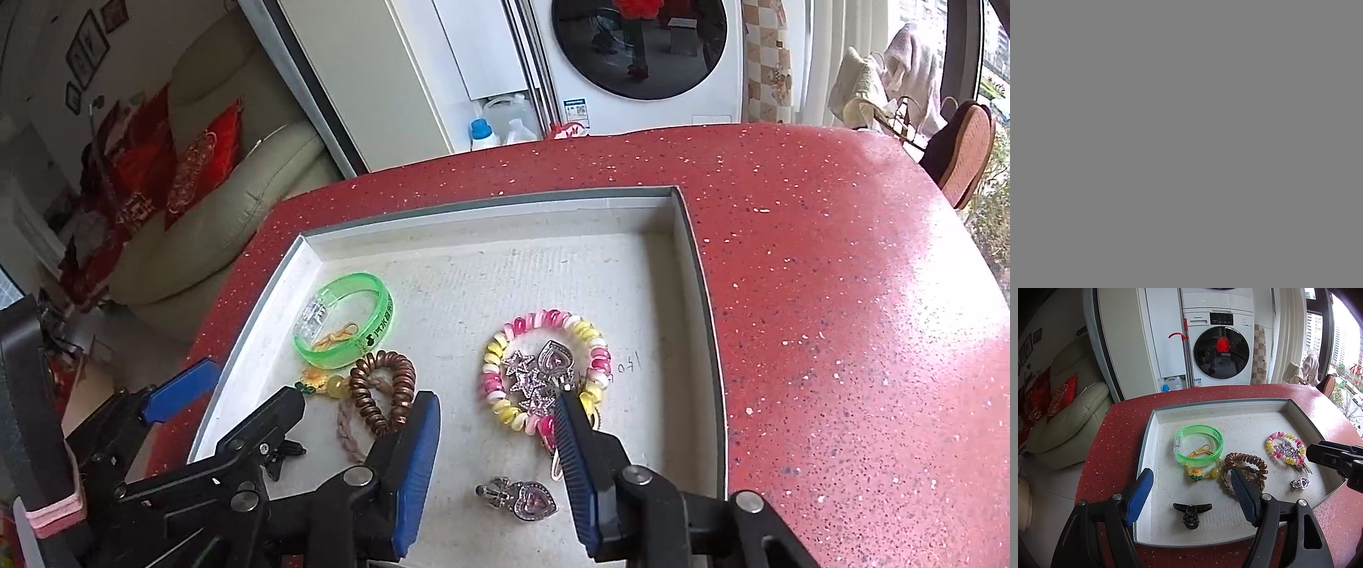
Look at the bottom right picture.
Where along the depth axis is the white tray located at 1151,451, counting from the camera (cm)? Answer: About 19.7 cm.
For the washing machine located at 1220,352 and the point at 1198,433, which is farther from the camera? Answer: The washing machine located at 1220,352.
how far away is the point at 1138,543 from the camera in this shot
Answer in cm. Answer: About 8.7 cm.
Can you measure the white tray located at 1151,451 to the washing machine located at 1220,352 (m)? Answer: About 1.086 m.
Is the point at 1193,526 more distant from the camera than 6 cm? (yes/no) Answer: Yes.
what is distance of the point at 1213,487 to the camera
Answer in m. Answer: About 0.157 m.
